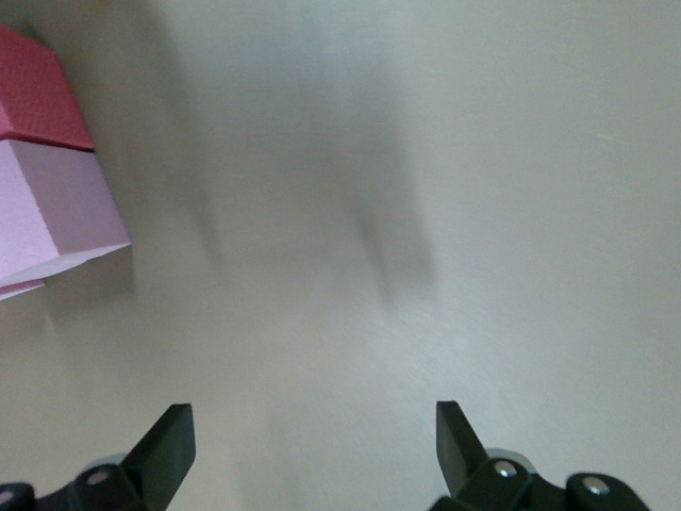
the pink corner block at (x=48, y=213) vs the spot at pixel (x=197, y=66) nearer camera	the pink corner block at (x=48, y=213)
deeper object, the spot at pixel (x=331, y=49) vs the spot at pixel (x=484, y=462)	the spot at pixel (x=331, y=49)
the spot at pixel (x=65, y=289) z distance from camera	10.3 in
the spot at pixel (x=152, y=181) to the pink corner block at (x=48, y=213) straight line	2.5 in
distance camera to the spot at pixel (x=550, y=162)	9.1 in
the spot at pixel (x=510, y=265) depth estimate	9.5 in
